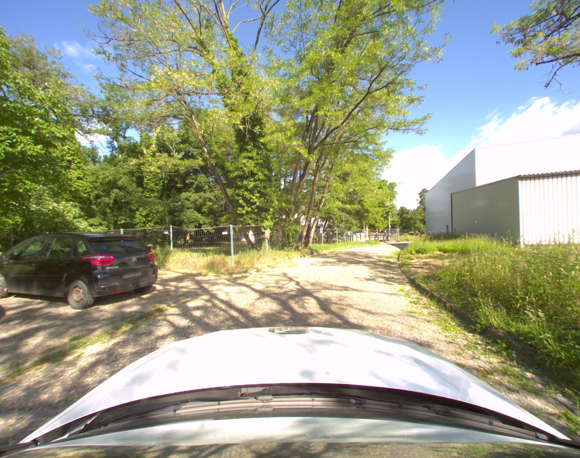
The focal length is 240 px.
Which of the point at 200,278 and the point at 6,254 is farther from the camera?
the point at 200,278

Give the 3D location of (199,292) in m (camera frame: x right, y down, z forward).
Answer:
(-2.59, 1.77, 6.83)

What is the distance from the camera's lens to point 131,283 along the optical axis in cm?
562

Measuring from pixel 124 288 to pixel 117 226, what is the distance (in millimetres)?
23875

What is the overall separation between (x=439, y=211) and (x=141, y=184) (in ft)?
224

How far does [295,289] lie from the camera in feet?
22.6

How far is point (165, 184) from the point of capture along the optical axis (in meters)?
35.3

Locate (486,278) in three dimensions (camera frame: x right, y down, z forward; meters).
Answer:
(4.05, 1.02, 5.13)

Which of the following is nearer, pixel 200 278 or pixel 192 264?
pixel 200 278

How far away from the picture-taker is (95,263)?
5155mm

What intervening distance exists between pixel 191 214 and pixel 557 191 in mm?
29994

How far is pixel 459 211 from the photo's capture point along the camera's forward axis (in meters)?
25.4

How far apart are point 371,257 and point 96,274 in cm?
1375

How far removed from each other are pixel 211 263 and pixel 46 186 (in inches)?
323

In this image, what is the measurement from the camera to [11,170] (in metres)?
9.81

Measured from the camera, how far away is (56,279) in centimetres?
517

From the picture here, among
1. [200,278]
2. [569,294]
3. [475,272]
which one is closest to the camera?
[569,294]

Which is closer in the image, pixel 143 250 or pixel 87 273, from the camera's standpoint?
pixel 87 273

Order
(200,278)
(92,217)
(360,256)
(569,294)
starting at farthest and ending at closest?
(92,217), (360,256), (200,278), (569,294)

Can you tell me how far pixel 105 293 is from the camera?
517 cm

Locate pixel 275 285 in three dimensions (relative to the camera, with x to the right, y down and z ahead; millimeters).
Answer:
(-451, 1686, 7312)

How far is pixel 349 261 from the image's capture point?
13.1 metres

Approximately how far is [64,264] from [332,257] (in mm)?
12793
